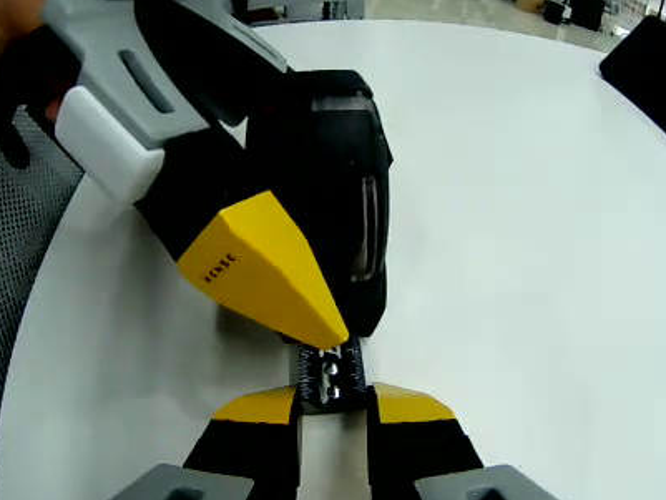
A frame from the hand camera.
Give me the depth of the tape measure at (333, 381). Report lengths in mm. roughly 119 mm
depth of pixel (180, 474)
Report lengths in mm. roughly 57 mm
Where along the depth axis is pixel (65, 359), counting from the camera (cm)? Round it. roughly 13 cm
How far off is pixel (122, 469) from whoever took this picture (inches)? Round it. roughly 4 in
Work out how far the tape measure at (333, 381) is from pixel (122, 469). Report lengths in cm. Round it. roughly 10 cm
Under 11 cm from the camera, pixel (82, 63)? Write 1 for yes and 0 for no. 1
